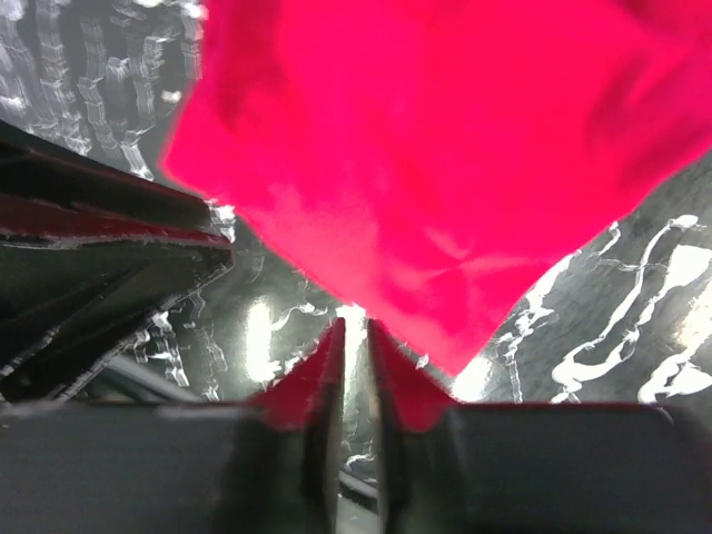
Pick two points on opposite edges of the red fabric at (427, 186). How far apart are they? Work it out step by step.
Physical size ~ 21.5 cm
Edges: (191, 186), (653, 186)
Size in the image = 653 - 191 = 462 px
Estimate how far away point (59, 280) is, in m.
0.120
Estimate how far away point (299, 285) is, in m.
0.279
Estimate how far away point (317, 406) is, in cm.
7.8
